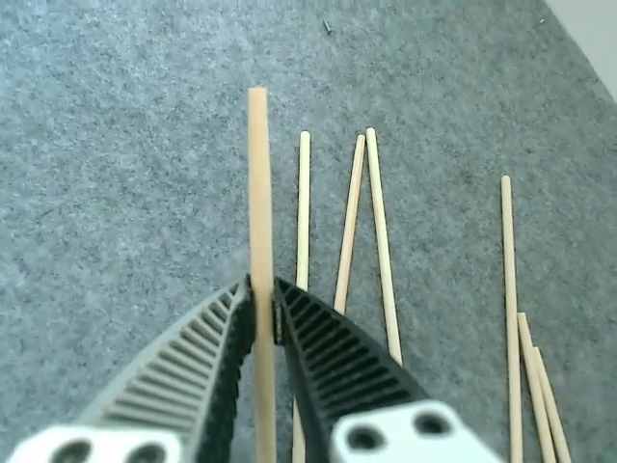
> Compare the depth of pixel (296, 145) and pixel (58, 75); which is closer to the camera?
pixel (58, 75)
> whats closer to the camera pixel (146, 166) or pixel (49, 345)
pixel (49, 345)
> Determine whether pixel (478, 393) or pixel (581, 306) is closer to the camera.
pixel (478, 393)
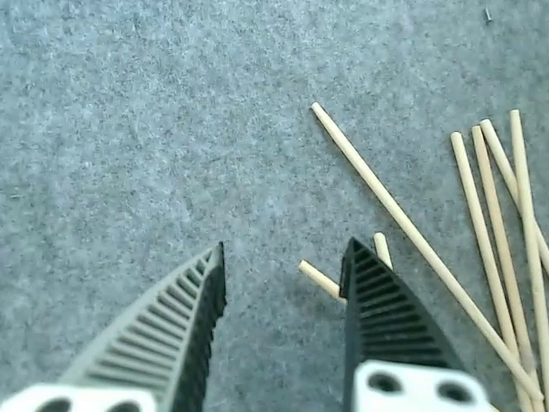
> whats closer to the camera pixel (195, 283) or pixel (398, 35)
pixel (195, 283)
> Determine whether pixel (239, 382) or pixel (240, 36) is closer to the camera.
pixel (239, 382)
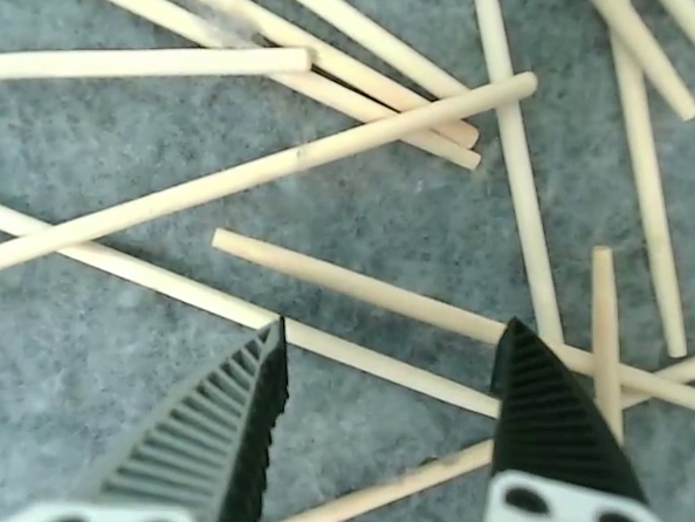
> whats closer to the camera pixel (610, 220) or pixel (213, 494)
pixel (213, 494)
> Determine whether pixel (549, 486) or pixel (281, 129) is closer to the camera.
pixel (549, 486)
